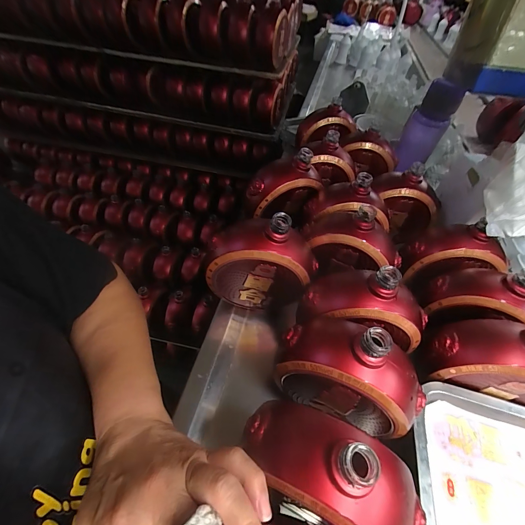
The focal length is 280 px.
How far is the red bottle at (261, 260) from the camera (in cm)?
35.3
